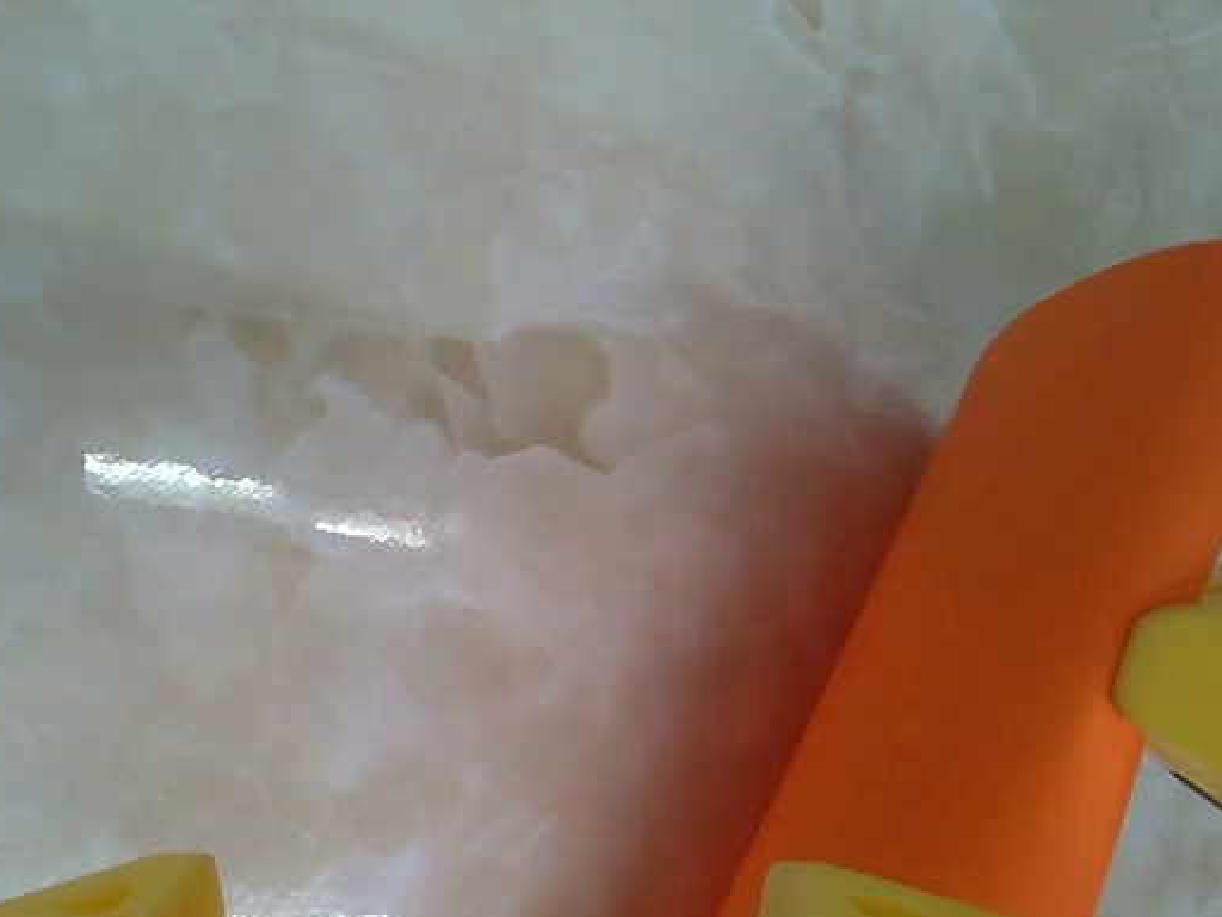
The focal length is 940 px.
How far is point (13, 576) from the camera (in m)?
0.14
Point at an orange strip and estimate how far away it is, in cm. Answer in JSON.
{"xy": [965, 765], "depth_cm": 15.1}
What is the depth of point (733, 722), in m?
0.22
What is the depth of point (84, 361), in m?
0.14
